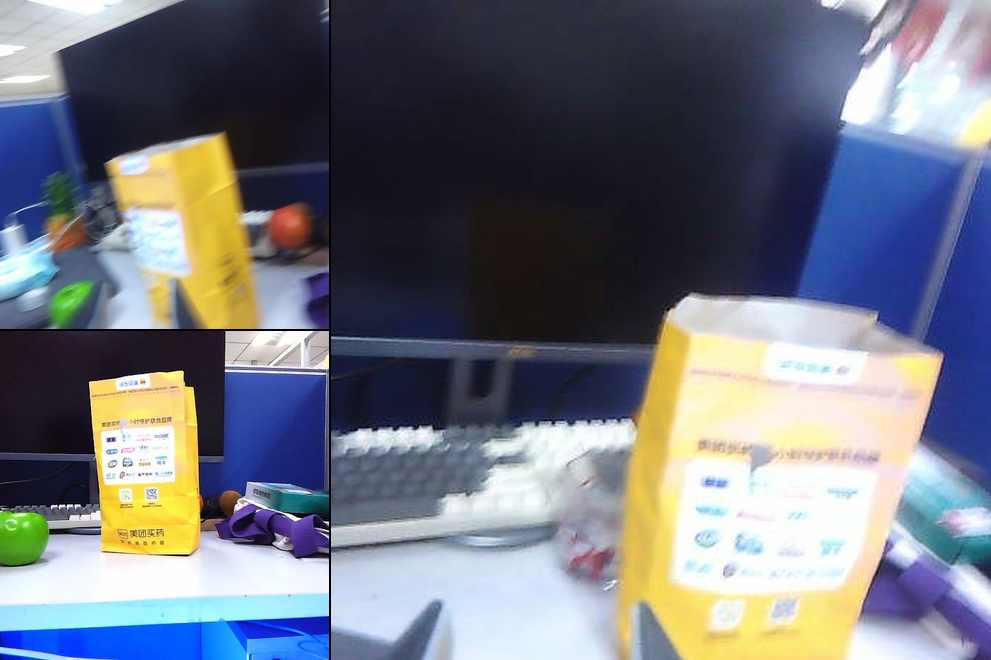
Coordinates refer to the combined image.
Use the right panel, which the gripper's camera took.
Input: How deep is the bag at [773, 506] relative to the fingertips, in the gripper's pointing direction?
Output: 24.0 cm
Input: So is the bag at [773, 506] left of the fingers, or right of them?
Output: right
